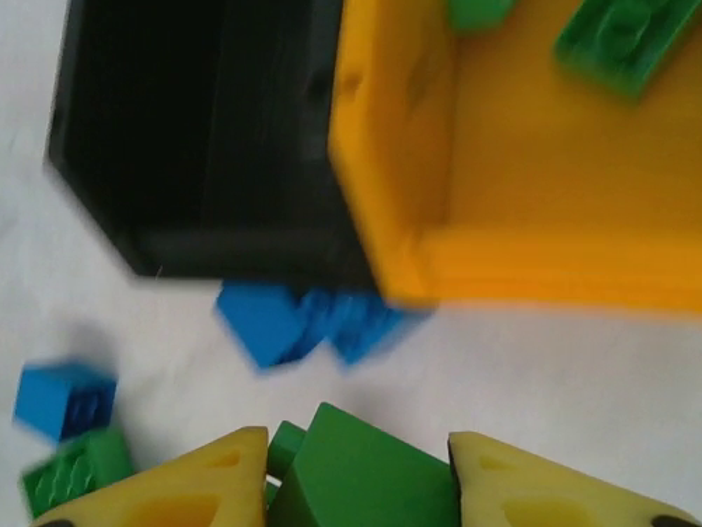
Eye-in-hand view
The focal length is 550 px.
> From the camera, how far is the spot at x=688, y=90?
7.0 in
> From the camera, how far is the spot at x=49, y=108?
13.3 in
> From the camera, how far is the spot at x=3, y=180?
14.0 in
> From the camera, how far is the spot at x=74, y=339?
12.7 in
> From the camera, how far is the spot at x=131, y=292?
11.9 in
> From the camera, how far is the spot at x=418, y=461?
3.6 in
